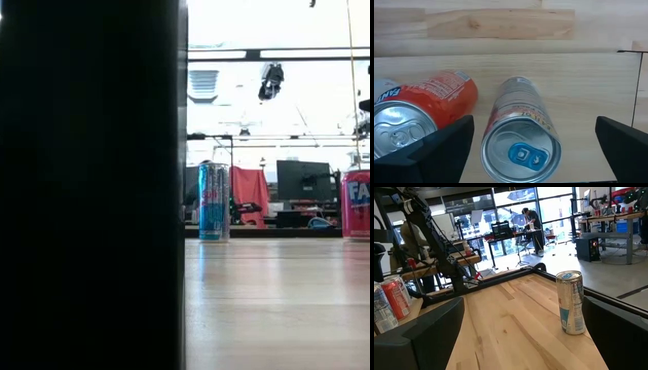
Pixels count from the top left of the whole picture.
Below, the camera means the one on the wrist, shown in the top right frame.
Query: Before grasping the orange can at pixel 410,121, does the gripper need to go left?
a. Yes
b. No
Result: a. Yes
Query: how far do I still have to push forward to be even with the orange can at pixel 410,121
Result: 1.0 centimeters
